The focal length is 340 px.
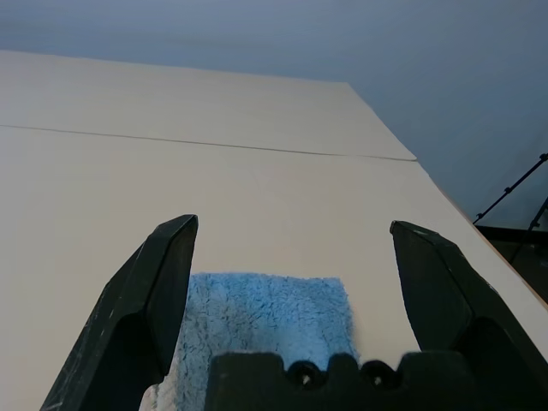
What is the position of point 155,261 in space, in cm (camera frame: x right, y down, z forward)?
(-2.9, 1.4, 8.6)

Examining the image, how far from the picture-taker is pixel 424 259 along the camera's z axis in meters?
0.10

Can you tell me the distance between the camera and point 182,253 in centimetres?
10.3

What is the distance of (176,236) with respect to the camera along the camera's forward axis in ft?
0.32

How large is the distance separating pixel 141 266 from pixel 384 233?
0.844 feet

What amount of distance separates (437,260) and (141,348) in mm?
79

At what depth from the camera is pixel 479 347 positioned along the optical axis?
77 mm

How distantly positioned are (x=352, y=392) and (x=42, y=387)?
0.585ft

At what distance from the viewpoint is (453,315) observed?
0.08 metres

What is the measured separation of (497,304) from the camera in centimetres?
7.7

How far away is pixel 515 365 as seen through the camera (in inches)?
2.64

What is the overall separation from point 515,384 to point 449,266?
0.095ft

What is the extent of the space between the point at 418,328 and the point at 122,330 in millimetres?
81

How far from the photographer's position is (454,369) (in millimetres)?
60

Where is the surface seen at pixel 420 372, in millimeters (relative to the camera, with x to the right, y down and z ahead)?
(27, 30, 60)

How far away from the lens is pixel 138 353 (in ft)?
0.25

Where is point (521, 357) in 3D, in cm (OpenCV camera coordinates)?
(5.0, 3.0, 6.6)
